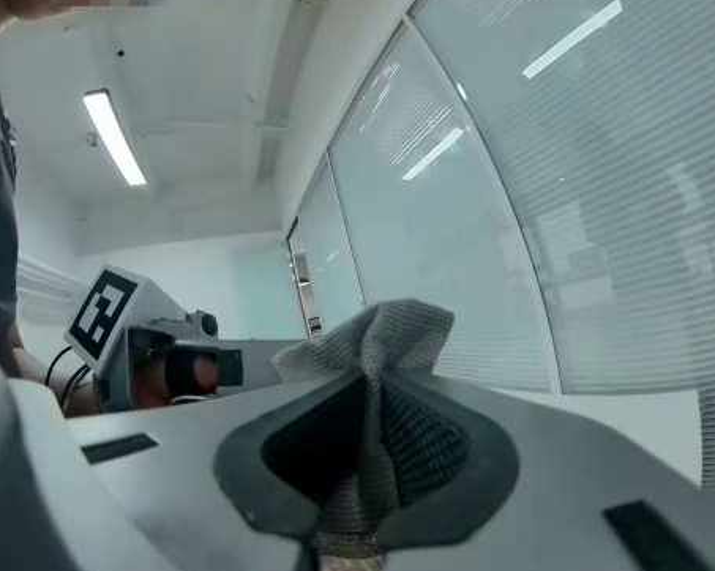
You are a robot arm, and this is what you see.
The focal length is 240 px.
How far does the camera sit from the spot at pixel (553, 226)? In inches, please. It's roughly 20.0 inches from the lens.
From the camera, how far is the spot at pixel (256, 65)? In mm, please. The spot at pixel (256, 65) sits about 1538 millimetres away.
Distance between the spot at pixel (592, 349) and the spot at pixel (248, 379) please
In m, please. Roughly 0.780 metres in a straight line.
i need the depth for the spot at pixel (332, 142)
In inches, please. Around 60.8 inches.
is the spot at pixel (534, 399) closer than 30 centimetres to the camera No.
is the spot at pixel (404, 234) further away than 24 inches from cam Yes.
